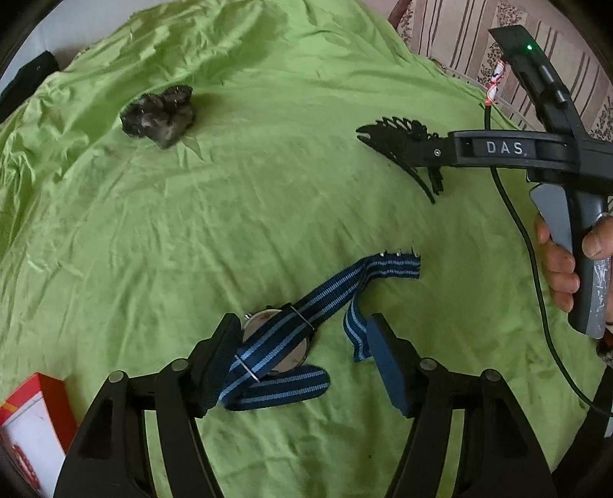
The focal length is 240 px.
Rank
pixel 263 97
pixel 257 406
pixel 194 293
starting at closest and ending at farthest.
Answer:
pixel 257 406
pixel 194 293
pixel 263 97

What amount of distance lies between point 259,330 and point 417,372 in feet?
0.273

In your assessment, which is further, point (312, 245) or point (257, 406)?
point (312, 245)

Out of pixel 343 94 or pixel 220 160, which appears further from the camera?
pixel 343 94

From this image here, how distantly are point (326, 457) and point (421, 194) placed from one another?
0.692 ft

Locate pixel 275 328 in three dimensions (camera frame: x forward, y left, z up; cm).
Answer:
(12.3, 1.6, -3.9)

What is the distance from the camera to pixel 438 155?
13.4 cm

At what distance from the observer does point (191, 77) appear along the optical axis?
23.5 centimetres

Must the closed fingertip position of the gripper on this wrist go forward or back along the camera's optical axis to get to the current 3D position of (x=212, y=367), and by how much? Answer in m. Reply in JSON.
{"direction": "back", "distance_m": 0.055}

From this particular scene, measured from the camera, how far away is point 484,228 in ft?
0.557

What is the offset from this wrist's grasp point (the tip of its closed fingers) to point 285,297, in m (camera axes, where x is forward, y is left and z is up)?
(0.011, 0.012, 0.010)

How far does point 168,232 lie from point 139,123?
0.149 metres

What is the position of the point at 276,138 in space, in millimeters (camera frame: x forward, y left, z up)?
(216, 28, 119)

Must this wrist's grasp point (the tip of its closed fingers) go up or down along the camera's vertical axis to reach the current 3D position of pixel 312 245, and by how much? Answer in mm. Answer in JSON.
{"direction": "up", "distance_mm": 42}

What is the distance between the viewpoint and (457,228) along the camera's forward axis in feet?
0.557

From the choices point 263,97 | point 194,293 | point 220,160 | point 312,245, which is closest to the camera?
point 194,293

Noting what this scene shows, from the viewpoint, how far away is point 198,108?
0.241 meters

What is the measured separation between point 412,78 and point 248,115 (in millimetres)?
271

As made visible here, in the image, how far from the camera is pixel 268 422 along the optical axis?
10.5 cm

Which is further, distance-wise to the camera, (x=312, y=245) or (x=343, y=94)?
(x=343, y=94)

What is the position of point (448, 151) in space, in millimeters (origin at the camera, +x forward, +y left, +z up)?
(124, -95, 69)

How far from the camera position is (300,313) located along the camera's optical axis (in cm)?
13.5

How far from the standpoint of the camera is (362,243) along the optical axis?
0.532 feet

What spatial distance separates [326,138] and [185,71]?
0.247 metres

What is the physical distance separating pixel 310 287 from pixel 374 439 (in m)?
0.103

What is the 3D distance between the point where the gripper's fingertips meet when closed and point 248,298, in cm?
3.6

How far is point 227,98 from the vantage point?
0.255 meters
